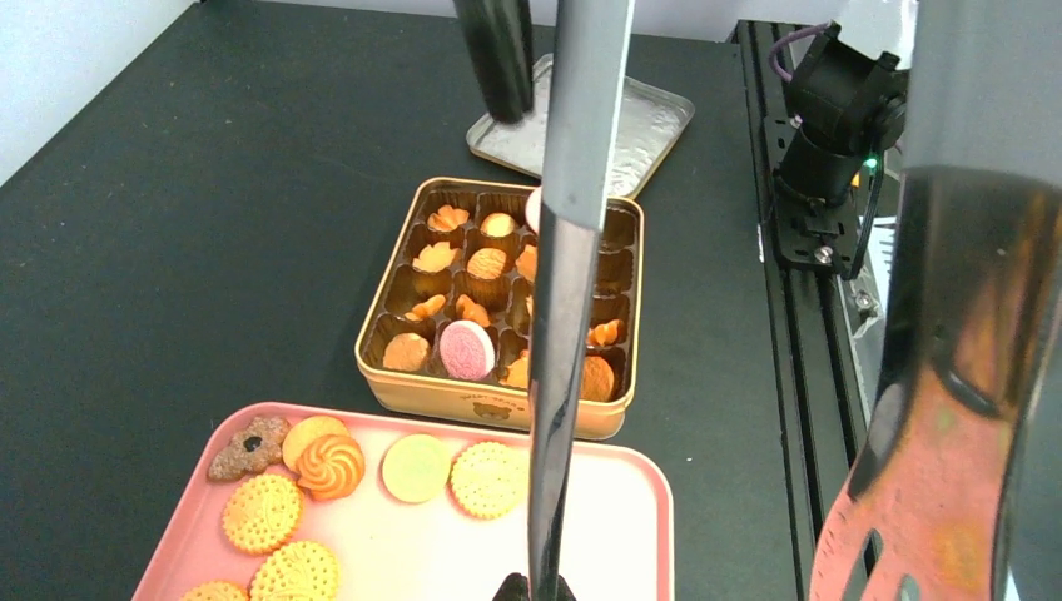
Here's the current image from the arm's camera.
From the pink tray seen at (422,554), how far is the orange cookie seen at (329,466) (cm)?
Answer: Approximately 8.0 cm
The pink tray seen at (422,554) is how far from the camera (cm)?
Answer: Approximately 33.0 cm
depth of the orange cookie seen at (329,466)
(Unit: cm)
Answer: Approximately 34.3 cm
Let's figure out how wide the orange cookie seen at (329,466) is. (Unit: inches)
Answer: Approximately 1.6 in
